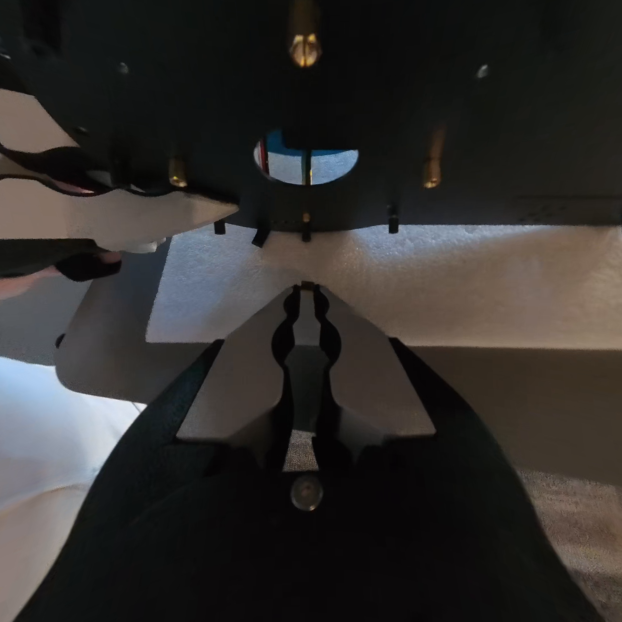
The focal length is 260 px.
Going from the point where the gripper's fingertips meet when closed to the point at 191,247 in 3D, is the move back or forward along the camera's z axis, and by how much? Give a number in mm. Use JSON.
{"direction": "forward", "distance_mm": 26}

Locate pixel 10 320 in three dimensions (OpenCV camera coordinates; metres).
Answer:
(-0.645, 0.020, 0.559)

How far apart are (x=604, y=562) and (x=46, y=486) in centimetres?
154.5

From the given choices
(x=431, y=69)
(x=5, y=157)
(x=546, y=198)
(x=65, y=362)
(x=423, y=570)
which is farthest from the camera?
(x=65, y=362)

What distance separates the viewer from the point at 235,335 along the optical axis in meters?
0.097

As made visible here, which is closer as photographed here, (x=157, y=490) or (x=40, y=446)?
(x=157, y=490)

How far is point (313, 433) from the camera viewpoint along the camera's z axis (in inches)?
5.40

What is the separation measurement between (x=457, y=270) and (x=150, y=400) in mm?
197

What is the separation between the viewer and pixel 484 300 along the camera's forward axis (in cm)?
15.4

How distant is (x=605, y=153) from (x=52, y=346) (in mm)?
767

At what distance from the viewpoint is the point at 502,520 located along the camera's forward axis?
0.163ft

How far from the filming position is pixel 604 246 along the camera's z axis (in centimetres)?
16.2

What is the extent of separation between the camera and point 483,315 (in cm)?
15.1

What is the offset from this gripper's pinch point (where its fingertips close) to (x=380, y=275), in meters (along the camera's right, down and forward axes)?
(0.045, -0.009, 0.011)

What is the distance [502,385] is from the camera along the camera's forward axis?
0.138 m

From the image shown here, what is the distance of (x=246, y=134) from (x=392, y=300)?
11.3 cm

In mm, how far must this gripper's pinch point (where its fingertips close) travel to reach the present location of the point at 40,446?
212

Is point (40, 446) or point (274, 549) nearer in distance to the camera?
point (274, 549)

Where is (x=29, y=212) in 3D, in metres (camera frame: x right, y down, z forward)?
(-0.115, -0.040, 0.106)

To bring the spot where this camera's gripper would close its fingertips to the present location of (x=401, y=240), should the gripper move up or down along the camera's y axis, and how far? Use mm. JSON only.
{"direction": "up", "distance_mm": 33}

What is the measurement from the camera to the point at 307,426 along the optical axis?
137 millimetres

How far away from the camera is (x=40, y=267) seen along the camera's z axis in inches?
4.43

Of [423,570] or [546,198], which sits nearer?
[423,570]

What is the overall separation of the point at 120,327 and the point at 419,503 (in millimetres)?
182

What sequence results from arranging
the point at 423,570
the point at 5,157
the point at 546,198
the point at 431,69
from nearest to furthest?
the point at 423,570 < the point at 431,69 < the point at 5,157 < the point at 546,198

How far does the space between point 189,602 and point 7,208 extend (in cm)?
14.9

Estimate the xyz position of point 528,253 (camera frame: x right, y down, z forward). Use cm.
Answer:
(13.7, -3.6, 16.4)
